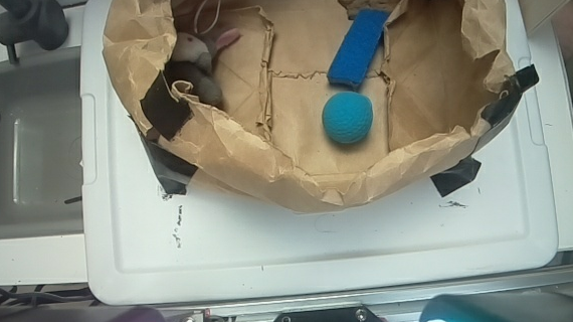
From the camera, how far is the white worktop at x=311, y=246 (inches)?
11.0in.

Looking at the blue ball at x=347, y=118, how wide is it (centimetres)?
4.0cm.

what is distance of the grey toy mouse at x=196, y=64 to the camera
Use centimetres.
25.8cm.

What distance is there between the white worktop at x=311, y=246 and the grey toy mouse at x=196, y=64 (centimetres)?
17.2cm.

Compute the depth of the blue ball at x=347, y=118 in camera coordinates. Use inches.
10.1in.

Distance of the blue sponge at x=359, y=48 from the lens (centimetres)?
26.9cm.

